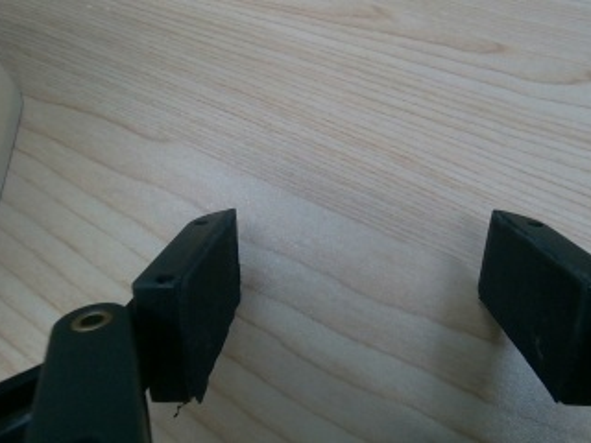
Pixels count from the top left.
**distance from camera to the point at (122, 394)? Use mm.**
Roughly 51 millimeters.

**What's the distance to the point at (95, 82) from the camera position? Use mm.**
Approximately 153 millimeters.

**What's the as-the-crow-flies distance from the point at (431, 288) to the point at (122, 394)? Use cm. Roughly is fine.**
I'd say 8 centimeters.

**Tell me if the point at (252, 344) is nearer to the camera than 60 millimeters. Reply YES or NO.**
NO

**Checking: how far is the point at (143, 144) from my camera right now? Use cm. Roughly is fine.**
Maybe 14 centimeters.

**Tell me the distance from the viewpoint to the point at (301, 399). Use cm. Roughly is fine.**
9 centimeters.

